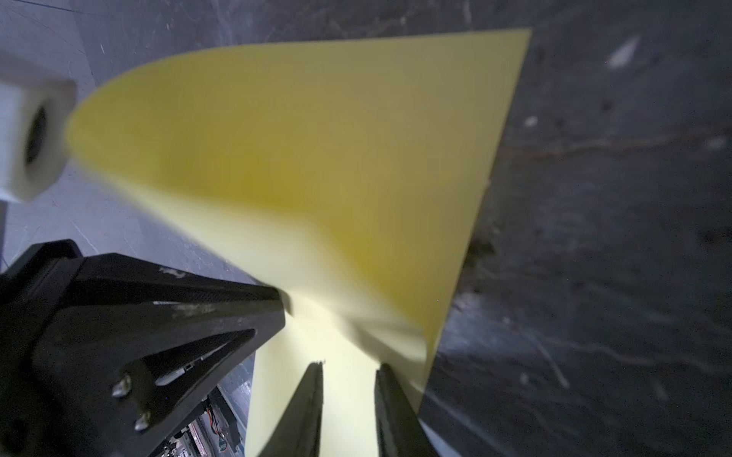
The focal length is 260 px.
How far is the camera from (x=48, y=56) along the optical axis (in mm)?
390

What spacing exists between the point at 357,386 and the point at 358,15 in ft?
0.390

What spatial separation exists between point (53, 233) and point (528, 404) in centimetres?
70.6

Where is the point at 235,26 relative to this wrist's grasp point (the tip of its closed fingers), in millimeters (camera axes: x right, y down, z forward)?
(-44, -125, 6)

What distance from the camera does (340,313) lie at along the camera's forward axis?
3.90 inches

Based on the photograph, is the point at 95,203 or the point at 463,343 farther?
the point at 95,203

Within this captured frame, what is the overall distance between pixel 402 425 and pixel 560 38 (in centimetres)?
8.1

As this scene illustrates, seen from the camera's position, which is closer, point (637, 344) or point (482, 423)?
point (637, 344)

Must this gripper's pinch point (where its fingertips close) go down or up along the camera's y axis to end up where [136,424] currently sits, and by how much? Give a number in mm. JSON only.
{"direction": "down", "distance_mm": 21}

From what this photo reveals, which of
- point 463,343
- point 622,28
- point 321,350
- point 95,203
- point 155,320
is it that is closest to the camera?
point 622,28

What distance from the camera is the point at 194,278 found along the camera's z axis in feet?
0.392

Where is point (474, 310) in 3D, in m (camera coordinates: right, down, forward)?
(0.031, 0.019, 0.064)

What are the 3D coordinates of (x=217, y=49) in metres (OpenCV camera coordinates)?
(-0.058, -0.072, 0.110)

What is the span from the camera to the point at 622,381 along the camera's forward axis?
0.048m

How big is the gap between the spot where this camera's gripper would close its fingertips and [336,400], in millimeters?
35

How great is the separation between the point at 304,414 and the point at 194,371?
77 mm

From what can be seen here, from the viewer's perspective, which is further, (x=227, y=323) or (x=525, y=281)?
(x=227, y=323)

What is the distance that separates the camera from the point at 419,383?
0.274ft

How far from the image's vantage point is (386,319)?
8.3 cm

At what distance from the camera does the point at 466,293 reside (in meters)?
0.064

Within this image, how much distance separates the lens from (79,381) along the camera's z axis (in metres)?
0.080

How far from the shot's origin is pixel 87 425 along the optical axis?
0.285 feet

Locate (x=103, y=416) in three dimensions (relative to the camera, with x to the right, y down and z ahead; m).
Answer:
(-0.087, 0.061, 0.089)

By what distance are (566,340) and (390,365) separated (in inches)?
2.11

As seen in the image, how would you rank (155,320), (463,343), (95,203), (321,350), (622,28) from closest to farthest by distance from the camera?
(622,28)
(463,343)
(155,320)
(321,350)
(95,203)

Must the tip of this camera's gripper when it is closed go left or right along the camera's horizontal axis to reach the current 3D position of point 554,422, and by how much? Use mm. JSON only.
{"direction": "right", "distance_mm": 47}

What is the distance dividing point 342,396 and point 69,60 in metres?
0.615
